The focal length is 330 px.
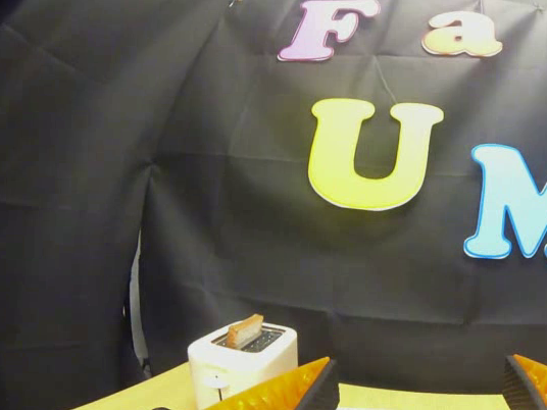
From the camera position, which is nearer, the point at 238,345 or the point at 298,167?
the point at 238,345

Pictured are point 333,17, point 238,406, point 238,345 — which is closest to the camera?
point 238,406

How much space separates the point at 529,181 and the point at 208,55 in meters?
1.03

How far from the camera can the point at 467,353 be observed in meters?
0.54

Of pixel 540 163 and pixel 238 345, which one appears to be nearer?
pixel 238 345

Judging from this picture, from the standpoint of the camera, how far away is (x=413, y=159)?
68.1 centimetres

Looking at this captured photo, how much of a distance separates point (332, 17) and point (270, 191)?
66.6 centimetres

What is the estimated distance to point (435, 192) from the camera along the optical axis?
0.65 m

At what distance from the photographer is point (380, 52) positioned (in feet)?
2.67

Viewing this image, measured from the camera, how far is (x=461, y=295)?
57.4 centimetres

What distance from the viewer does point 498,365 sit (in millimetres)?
504

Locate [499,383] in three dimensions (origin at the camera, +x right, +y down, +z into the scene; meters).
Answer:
(0.436, 0.448, 0.492)

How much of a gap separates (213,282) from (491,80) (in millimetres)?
901

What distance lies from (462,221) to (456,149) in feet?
0.64

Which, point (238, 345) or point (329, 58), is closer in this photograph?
point (238, 345)

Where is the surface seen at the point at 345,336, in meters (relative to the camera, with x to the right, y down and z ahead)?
(0.135, 0.319, 0.655)

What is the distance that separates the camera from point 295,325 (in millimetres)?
704

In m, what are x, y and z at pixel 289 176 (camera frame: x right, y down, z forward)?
(0.035, -0.073, 0.777)

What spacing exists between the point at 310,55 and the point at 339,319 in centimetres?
79.7

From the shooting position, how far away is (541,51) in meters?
0.64

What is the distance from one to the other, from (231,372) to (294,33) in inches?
39.31

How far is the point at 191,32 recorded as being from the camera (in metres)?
0.97

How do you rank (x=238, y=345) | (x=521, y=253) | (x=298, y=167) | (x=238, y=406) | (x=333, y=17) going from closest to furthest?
(x=238, y=406)
(x=238, y=345)
(x=521, y=253)
(x=298, y=167)
(x=333, y=17)
